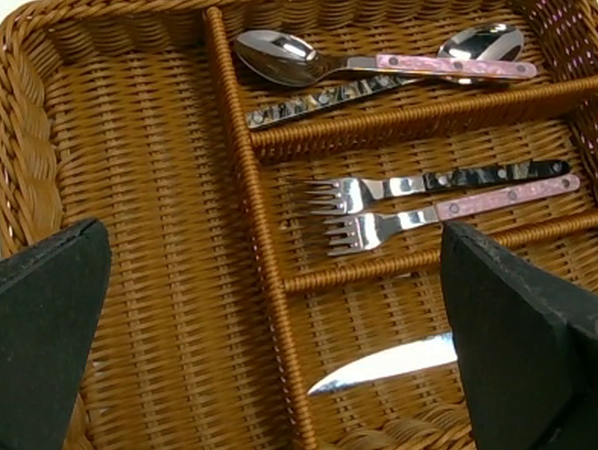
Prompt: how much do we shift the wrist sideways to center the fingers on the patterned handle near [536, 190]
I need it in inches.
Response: right: 6.8 inches

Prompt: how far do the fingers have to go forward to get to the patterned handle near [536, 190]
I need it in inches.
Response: 6.6 inches

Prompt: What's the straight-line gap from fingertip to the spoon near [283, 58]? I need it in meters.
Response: 0.250 meters

